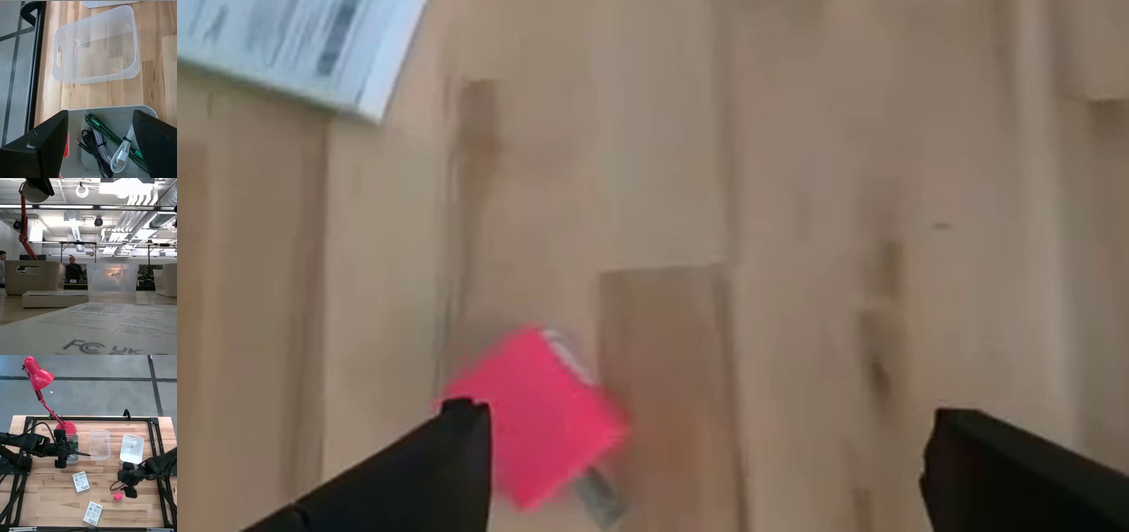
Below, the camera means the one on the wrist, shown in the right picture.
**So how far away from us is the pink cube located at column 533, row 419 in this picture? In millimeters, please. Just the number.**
203

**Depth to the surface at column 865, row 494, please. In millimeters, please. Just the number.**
220

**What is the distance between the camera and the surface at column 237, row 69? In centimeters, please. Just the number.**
24.9

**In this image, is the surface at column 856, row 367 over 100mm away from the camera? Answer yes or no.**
Yes.

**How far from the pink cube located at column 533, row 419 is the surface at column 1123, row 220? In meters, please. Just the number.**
0.169

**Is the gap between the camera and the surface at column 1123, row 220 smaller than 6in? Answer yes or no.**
No.

